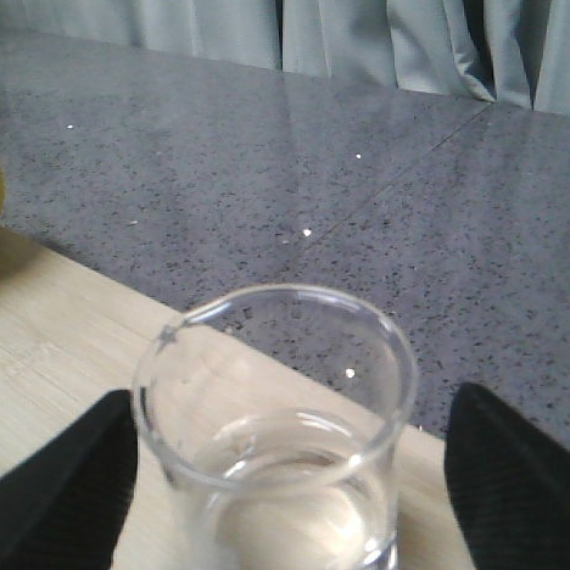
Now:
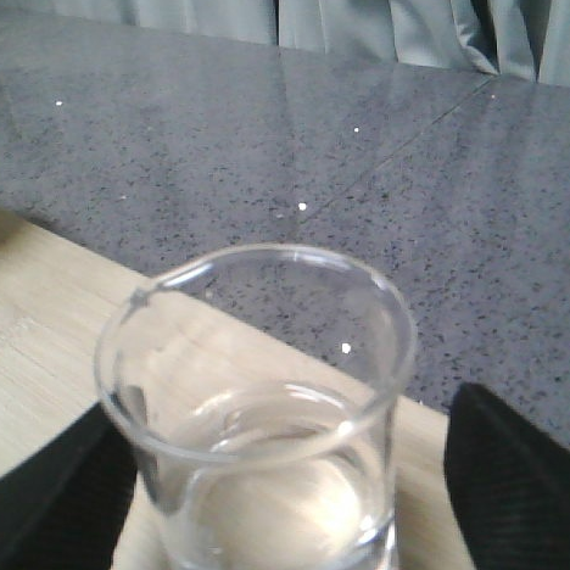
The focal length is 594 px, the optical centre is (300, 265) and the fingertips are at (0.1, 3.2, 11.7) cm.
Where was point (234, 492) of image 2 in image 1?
[247, 515]
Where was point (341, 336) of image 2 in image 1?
[345, 361]
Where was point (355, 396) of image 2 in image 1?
[361, 425]
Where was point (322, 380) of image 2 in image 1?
[329, 407]
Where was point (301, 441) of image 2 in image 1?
[312, 470]
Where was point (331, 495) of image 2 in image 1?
[338, 518]
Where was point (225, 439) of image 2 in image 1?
[240, 462]
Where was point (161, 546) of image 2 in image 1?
[178, 563]
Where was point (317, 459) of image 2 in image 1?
[326, 487]
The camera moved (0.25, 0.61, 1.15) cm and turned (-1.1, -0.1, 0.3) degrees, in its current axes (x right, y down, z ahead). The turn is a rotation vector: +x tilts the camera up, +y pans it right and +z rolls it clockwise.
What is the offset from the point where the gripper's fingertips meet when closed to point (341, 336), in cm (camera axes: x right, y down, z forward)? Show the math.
Match in image 1: (345, 361)
Lens distortion: small
With the camera's turn undone = (345, 361) rotated by (1.1, 0.1, -0.3) degrees = (346, 349)
Disparity in y = 349 - 336 = 13 px
Pixels from centre = 349 - 265 = 84 px
Depth = (focal length * move down - pixels from centre * move ahead) / disparity = (594 * 0.61 - 84 * 1.15) / 13 = (362.34 - 96.6) / 13 = 265.74 / 13 = 20.4 cm
Right of the camera = (x - centre x) * depth / focal length = (341 - 300) * 20.4 / 594 = 1.4 cm
Down from the camera = (y - centre y) * depth / focal length = (336 - 265) * 20.4 / 594 = 2.4 cm
From the fingertips = (right, down, depth) - fingertips = (1.4, 2.4, 20.4) - (0.1, 3.2, 11.7) = (1.3, -0.8, 8.7) cm
Between the fingers? no
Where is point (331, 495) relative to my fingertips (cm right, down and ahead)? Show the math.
Match in image 1: (338, 518)
Lens distortion: small
With the camera's turn undone = (338, 518) rotated by (1.1, 0.1, -0.3) degrees = (340, 504)
Disparity in x = 340 - 331 = 9 px, too small to triangulate
Depth: about 11.4 cm
Right of the camera = (x - centre x) * depth / focal length = (331 - 300) * 11.4 / 594 = 0.6 cm
Down from the camera = (y - centre y) * depth / focal length = (495 - 265) * 11.4 / 594 = 4.4 cm
From the fingertips = (right, down, depth) - fingertips = (0.6, 4.4, 11.4) - (0.1, 3.2, 11.7) = (0.5, 1.2, -0.3) cm
Between the fingers? maybe
